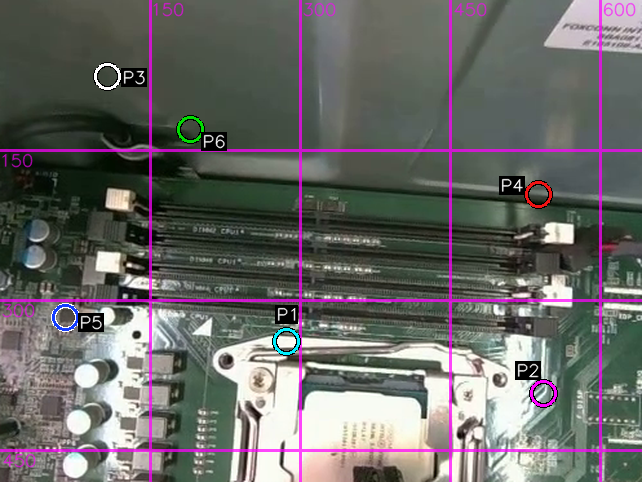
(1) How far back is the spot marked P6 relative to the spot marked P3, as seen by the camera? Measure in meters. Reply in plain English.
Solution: The camera's distance to the spot marked P6 is greater than its distance to the spot marked P3 by 0.03 metres.
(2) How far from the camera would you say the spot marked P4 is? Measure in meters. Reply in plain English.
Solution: In this image, the depth of the spot marked P4 is roughly 0.18 metres.
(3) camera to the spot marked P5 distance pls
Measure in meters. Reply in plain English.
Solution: The spot marked P5 sits 0.18 metres from the camera.
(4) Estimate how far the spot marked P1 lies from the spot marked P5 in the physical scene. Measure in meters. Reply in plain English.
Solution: The 3D distance between the spot marked P5 and the spot marked P1 comes to 0.08 metres.
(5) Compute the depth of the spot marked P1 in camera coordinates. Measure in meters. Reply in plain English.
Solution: Measured from the camera, the spot marked P1 is 0.17 metres away.
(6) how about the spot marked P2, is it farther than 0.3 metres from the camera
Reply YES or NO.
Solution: NO.
